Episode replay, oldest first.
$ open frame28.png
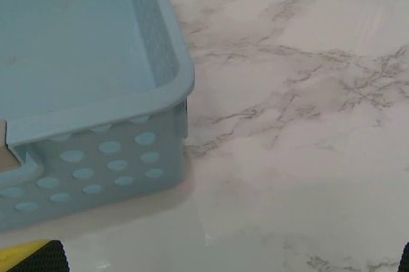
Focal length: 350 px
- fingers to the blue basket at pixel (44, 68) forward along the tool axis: 17 cm
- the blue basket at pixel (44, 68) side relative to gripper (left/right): left
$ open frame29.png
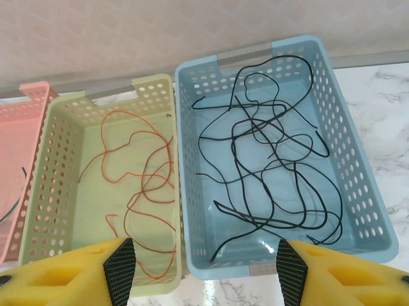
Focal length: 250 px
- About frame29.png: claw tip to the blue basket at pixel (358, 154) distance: 26 cm
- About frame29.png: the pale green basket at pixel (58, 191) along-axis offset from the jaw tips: 26 cm
